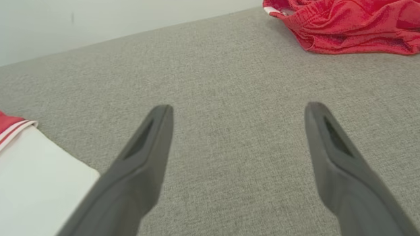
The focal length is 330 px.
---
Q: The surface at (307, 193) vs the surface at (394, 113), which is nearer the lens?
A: The surface at (307, 193).
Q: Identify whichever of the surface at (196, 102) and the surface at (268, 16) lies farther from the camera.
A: The surface at (268, 16).
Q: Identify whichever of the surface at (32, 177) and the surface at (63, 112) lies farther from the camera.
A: The surface at (63, 112).
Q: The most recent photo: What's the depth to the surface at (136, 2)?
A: 601 millimeters.
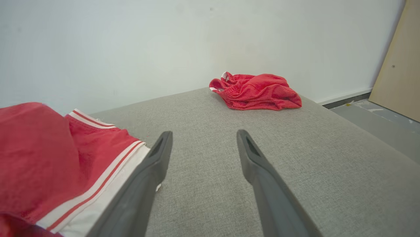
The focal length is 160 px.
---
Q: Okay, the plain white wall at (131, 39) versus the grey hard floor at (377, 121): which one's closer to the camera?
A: The plain white wall.
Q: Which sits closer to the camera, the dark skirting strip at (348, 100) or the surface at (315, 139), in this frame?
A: The surface at (315, 139).
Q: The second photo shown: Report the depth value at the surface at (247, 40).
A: 601 millimeters.
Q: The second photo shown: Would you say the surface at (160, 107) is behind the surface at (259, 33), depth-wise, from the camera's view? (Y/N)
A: N.
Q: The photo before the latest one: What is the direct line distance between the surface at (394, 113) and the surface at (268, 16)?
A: 240 millimeters.
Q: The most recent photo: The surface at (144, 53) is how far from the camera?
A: 540 millimeters.
